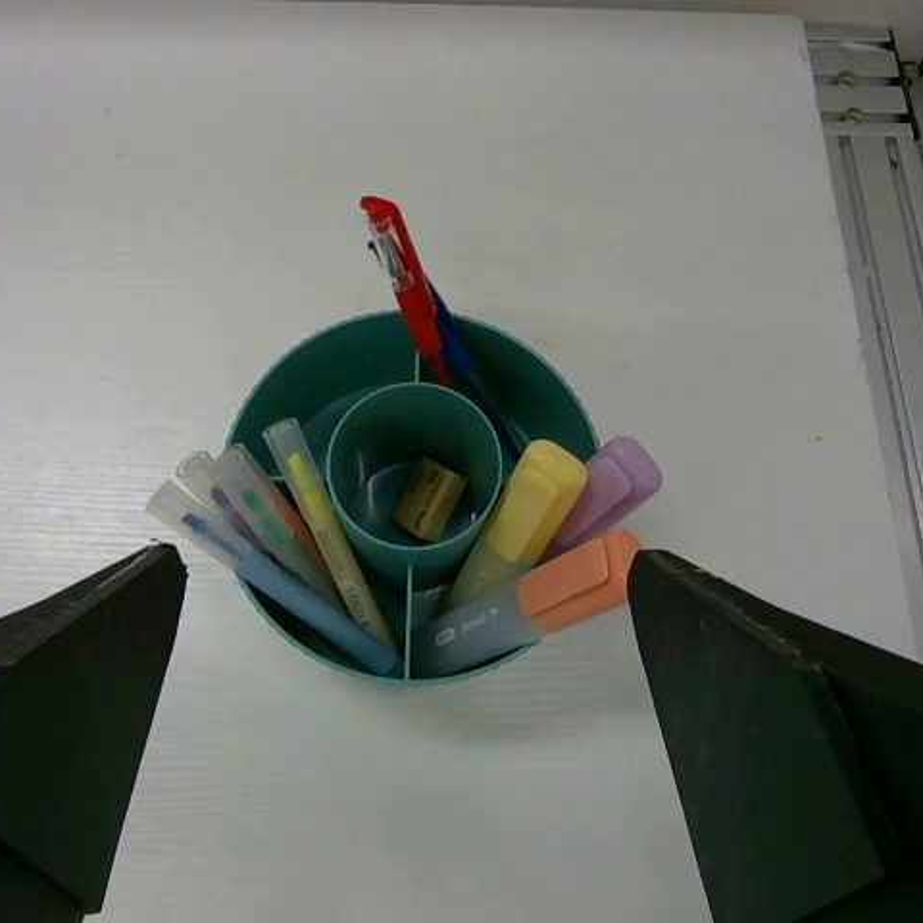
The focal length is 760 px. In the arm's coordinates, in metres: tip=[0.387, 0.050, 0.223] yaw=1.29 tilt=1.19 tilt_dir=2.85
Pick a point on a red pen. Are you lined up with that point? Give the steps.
Red pen: at (383, 216)
Going straight down, the gripper lands at: (401, 643)
Error right in the picture ≈ -0.007 m
Error up in the picture ≈ 0.136 m
Picture right, in the arm's axes = (cos(yaw), sin(yaw)) = (cos(1.29), sin(1.29)) = (0.277, 0.961)
Picture up, in the arm's axes = (-sin(yaw), cos(yaw)) = (-0.961, 0.277)
Move = error right × picture right + error up × picture up = -0.007 × (0.277, 0.961) + 0.136 × (-0.961, 0.277) = (-0.133, 0.031) m
New position = tip + move = (0.387, 0.050) + (-0.133, 0.031) = (0.254, 0.081) m
Length of the move = √((-0.133)² + 0.031²) = 0.137 m
Lined up (within 0.02 m)? 0.137 ≥ 0.02, so no
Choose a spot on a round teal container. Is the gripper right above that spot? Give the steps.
Round teal container: at (358, 356)
Going straight down, the gripper lands at: (401, 643)
Error right in the picture ≈ -0.020 m
Error up in the picture ≈ 0.123 m
Picture right, in the arm's axes = (cos(yaw), sin(yaw)) = (cos(1.29), sin(1.29)) = (0.277, 0.961)
Picture up, in the arm's axes = (-sin(yaw), cos(yaw)) = (-0.961, 0.277)
Move = error right × picture right + error up × picture up = -0.020 × (0.277, 0.961) + 0.123 × (-0.961, 0.277) = (-0.124, 0.015) m
New position = tip + move = (0.387, 0.050) + (-0.124, 0.015) = (0.263, 0.065) m
Length of the move = √((-0.124)² + 0.015²) = 0.125 m
Lined up (within 0.02 m)? 0.125 ≥ 0.02, so no
